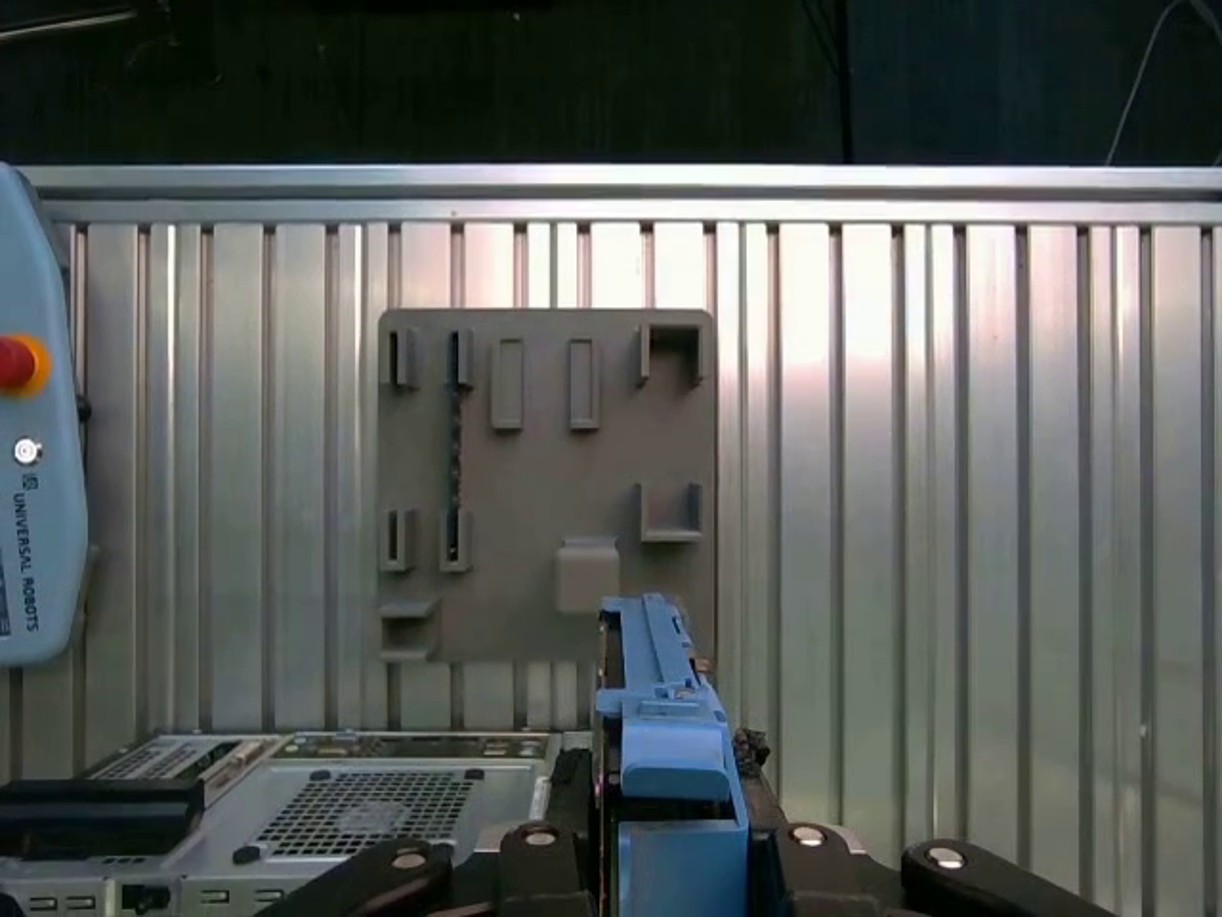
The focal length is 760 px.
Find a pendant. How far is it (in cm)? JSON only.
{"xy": [41, 495], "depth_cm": 42.8}
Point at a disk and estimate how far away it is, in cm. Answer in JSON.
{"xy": [661, 715], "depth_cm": 12.8}
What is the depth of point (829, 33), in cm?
125.0
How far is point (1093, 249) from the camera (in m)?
0.475
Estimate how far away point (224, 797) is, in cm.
36.9
